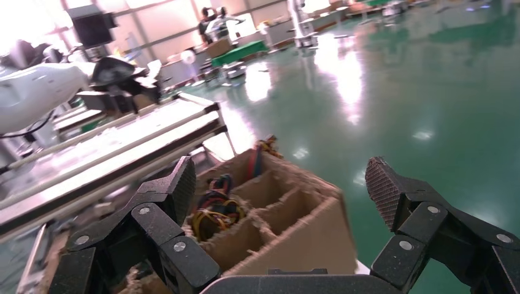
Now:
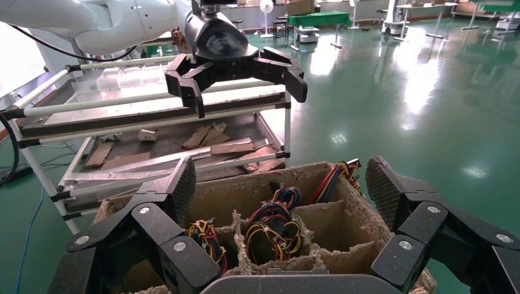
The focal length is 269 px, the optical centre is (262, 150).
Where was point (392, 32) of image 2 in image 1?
[306, 44]
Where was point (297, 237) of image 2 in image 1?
[239, 211]
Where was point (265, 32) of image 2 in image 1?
[196, 80]
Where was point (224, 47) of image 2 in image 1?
[114, 74]
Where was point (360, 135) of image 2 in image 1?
[310, 136]
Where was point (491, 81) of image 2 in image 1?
[398, 56]
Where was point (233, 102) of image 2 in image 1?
[175, 142]
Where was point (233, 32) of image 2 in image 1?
[121, 63]
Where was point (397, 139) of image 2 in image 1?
[341, 129]
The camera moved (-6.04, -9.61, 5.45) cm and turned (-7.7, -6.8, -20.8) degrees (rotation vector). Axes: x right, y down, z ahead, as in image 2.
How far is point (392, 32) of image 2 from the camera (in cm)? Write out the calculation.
In image 1: (306, 44)
Lens distortion: small
With the camera's turn undone = (306, 44) rotated by (7.7, 6.8, 20.8) degrees = (388, 27)
Parallax in y = 27 − 32 = -5 px, too small to triangulate
Depth by eye ≈ 586.9 cm
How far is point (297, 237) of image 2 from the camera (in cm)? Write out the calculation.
In image 1: (239, 211)
Lens distortion: small
With the camera's turn undone = (239, 211) rotated by (7.7, 6.8, 20.8) degrees = (257, 168)
Parallax in y = 168 − 237 = -69 px
Pixels from centre = 168 − 150 = 18 px
Depth = (focal length × move down − pixels from centre × move ahead) / parallax = (269 × (-9.61) − 18 × 5.45) / (-69) = (-2585.09 − 98.1) / (-69) = -2683.19 / (-69) = 38.9 cm
